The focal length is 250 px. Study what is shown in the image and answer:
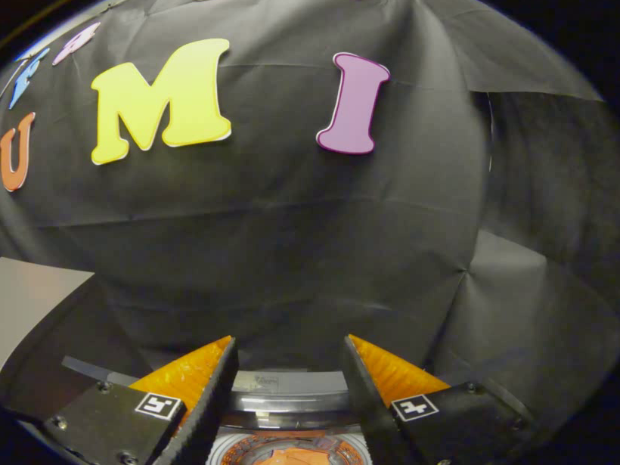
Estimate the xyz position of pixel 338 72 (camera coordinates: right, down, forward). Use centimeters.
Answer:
(6.4, -37.9, 40.6)

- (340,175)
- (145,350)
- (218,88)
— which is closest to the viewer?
(218,88)

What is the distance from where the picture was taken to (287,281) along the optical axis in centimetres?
63.9

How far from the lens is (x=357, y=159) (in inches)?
20.09

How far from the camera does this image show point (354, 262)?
2.049 ft

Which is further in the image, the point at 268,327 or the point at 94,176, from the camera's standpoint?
the point at 268,327

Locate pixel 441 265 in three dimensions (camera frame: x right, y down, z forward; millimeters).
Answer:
(340, 90, 568)

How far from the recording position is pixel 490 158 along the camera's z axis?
0.468 meters

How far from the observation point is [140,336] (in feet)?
2.200

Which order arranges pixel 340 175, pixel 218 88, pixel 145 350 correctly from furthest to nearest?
pixel 145 350 → pixel 340 175 → pixel 218 88

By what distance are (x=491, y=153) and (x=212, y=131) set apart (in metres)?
0.637

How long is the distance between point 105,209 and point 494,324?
1.016 metres

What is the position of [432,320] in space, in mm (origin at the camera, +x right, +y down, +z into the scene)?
(345, 270, 584)

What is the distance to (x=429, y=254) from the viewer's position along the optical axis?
0.571 metres

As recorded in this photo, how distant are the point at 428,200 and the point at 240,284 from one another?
1.723 ft

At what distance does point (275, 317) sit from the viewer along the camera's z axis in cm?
68.8

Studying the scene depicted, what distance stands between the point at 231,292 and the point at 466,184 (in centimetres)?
68.1

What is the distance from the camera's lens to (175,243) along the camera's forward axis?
53.1cm

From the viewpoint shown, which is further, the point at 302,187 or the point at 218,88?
the point at 302,187

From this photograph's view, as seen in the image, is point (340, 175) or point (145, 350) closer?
point (340, 175)

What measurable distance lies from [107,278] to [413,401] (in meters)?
0.799

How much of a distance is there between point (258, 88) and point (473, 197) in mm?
553

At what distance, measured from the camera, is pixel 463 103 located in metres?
0.412
